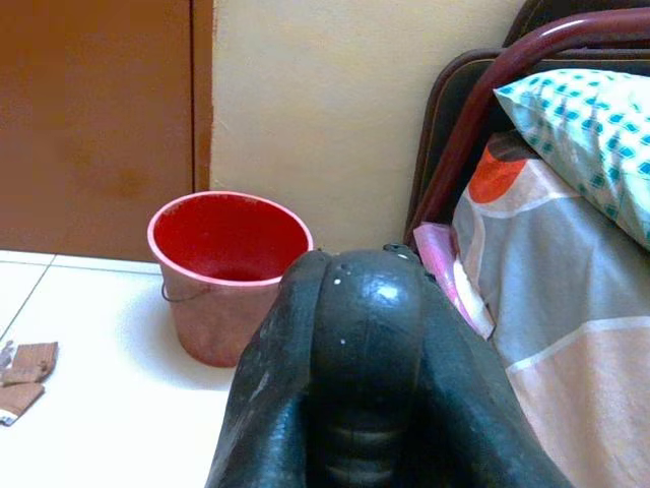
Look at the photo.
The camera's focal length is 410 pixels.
Operator: What's the camera's distance to the spot at (x=542, y=250)? Roughly is fine. Answer in a sentence.
Robot: It's 543 mm away.
Operator: In terms of distance from the camera, by what margin does the spot at (x=160, y=470) exceed the spot at (x=457, y=331)? Roughly is fine. Answer in a sentence.
Robot: I'd say 642 mm.
Operator: What's the spatial distance between the spot at (x=613, y=89) and the spot at (x=160, y=470)? Roughly is fine. Answer in a sentence.
Robot: My estimate is 891 mm.
Operator: Do you think the spot at (x=70, y=381) or the spot at (x=613, y=89) is closer to the camera? Tell me briefly.
Robot: The spot at (x=613, y=89), by the look of it.
Operator: Along the viewing direction, how far away is the spot at (x=211, y=200)? Roughly is fine. Tell me briefly.
Robot: Looks like 869 mm.
